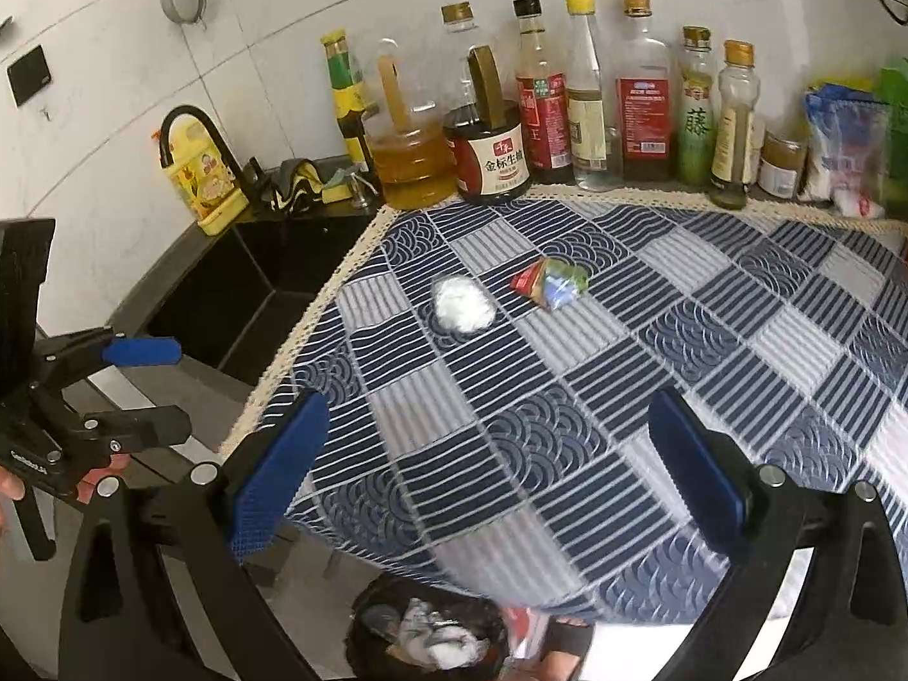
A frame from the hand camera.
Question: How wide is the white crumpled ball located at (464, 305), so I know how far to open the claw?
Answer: 2.1 inches

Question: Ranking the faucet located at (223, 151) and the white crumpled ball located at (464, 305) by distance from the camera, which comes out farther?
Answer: The faucet

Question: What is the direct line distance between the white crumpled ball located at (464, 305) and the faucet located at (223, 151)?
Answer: 23.5 inches

